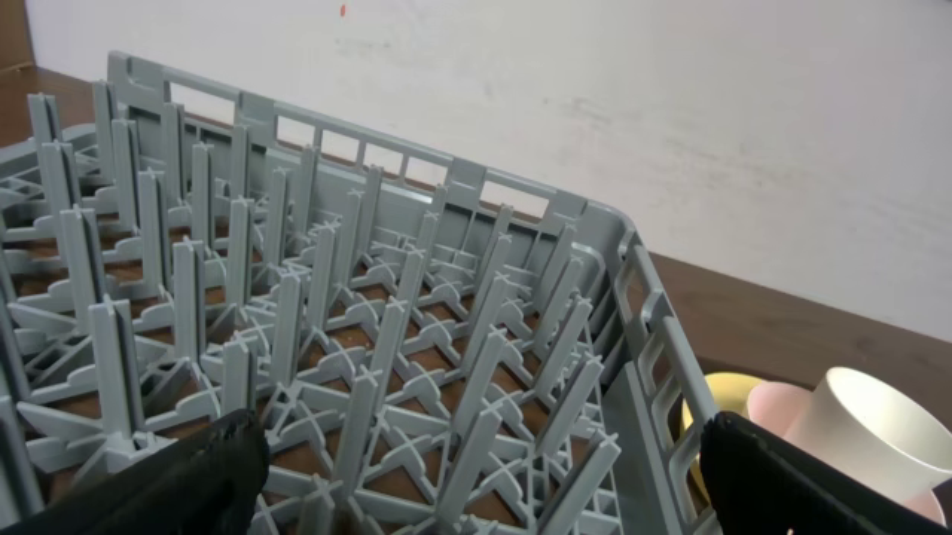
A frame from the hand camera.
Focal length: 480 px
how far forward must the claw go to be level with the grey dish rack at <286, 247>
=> Around 30.6 cm forward.
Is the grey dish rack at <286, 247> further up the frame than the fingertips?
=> Yes.
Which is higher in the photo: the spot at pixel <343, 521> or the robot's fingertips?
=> The robot's fingertips are higher in the photo.
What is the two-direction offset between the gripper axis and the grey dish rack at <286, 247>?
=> It's 16.4 cm left and 9.2 cm down.
